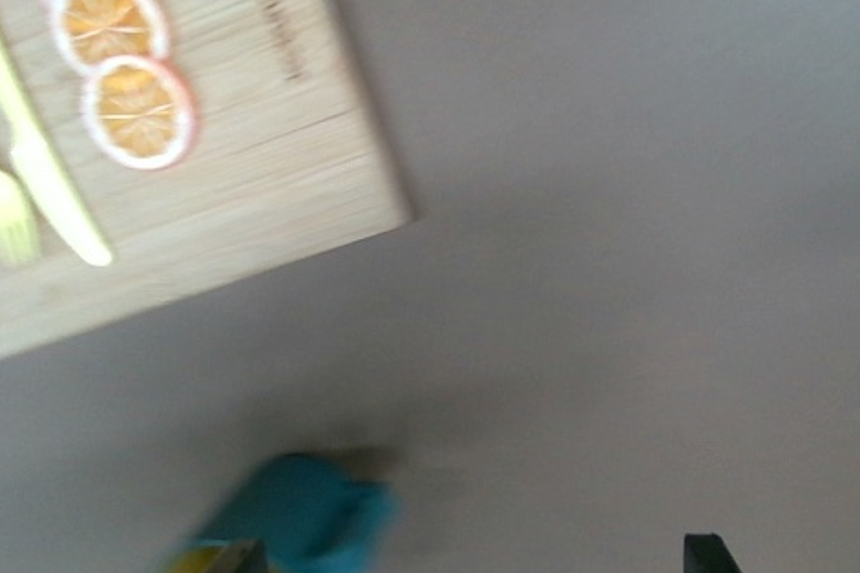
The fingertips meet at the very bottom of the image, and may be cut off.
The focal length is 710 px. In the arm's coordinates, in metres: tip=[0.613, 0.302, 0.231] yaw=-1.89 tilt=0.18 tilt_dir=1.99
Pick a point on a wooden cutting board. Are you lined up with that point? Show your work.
Wooden cutting board: pixel (285, 179)
Where the gripper would land: (555, 303)
Gap right in the picture ≈ -0.135 m
Gap up in the picture ≈ 0.069 m
Picture right, in the arm's axes = (cos(yaw), sin(yaw)) = (cos(-1.89), sin(-1.89)) = (-0.314, -0.949)
Picture up, in the arm's axes = (-sin(yaw), cos(yaw)) = (0.949, -0.314)
Move = gap right * picture right + gap up * picture up = -0.135 * (-0.314, -0.949) + 0.069 * (0.949, -0.314) = (0.108, 0.106) m
Target = tip + move = (0.613, 0.302) + (0.108, 0.106) = (0.721, 0.408) m
Length of the move = sqrt(0.108^2 + 0.106^2) = 0.151 m
Lined up (within 0.02 m)? 0.151 >= 0.02, so no
